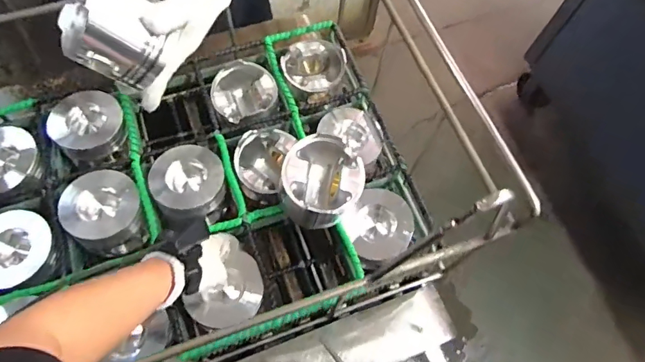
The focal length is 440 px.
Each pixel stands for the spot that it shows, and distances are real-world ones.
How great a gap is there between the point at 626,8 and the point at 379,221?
1034 millimetres

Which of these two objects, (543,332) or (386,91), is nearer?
(543,332)

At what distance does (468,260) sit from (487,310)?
16.1 cm

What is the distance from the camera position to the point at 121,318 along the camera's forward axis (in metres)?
0.46

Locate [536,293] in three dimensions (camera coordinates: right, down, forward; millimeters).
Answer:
(670, 352, 1376)

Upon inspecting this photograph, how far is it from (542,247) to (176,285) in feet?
4.07

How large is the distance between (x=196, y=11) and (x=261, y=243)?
0.38 meters

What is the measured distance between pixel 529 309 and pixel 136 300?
124.4cm

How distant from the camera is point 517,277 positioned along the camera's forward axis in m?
1.40

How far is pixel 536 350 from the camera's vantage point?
1311 mm

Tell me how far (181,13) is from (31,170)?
367mm

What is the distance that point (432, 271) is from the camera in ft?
2.41

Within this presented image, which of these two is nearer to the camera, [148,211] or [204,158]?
[148,211]

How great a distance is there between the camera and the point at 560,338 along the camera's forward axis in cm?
131.0

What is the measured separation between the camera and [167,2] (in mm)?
512

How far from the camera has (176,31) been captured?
52.3cm

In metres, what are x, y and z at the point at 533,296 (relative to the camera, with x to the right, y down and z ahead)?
(0.663, 0.364, 1.377)

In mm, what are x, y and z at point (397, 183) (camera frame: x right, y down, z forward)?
(127, 5, 744)

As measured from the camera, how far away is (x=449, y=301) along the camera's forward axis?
1.39 meters

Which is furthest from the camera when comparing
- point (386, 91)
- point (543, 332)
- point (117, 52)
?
point (386, 91)

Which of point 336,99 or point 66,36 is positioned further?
point 336,99

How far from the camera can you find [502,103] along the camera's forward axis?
5.548ft

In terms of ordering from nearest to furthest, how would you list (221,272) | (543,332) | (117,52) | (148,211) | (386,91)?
(117,52)
(221,272)
(148,211)
(543,332)
(386,91)
